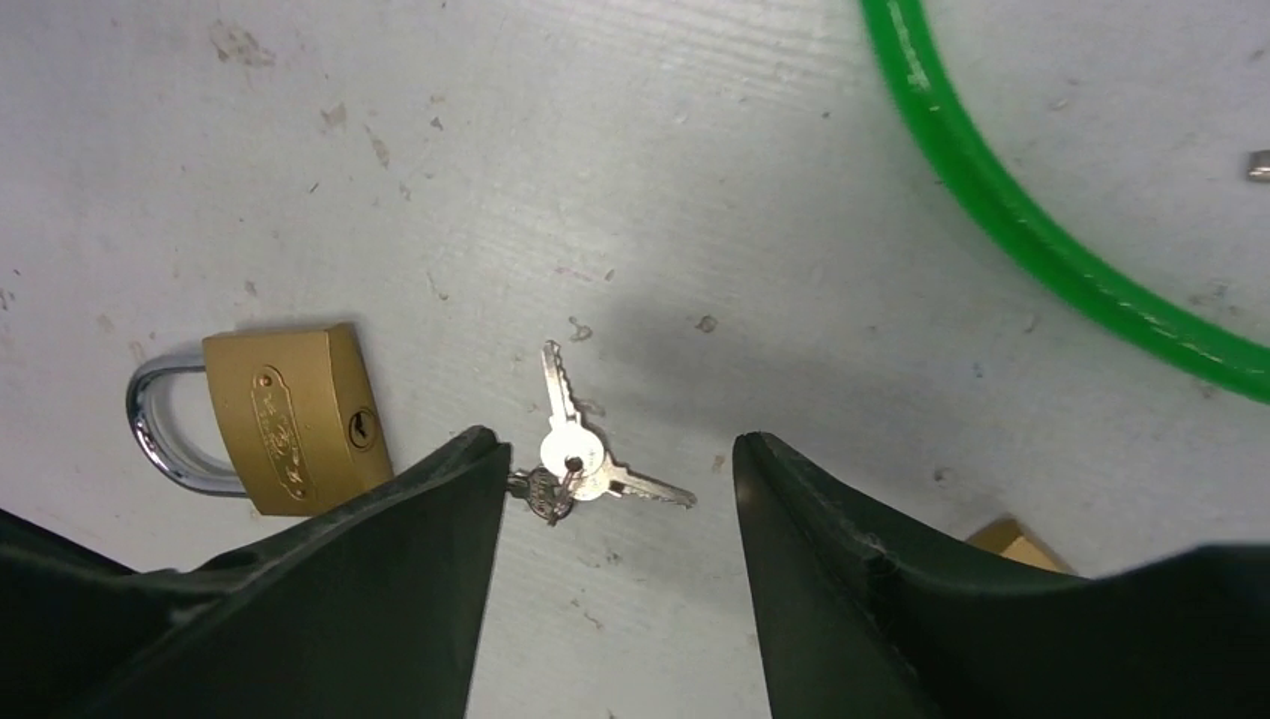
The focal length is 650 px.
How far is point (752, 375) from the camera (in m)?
0.184
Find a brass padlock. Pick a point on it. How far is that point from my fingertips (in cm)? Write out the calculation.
Where the fingertips would meet: pixel (616, 438), depth ≈ 14.9 cm
Brass padlock: pixel (288, 382), depth ≈ 20.6 cm
Ahead = object depth − fingertip depth = 20.6 − 14.9 = 5.7 cm
Right of the fingertips ≈ -10.6 cm
Down from the fingertips ≈ -1.0 cm
Distance = √(ahead² + right² + down²) = √(5.7² + (-10.6)² + (-1.0)²) = 12.1 cm
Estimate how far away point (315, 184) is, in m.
0.198
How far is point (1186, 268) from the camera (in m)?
0.149
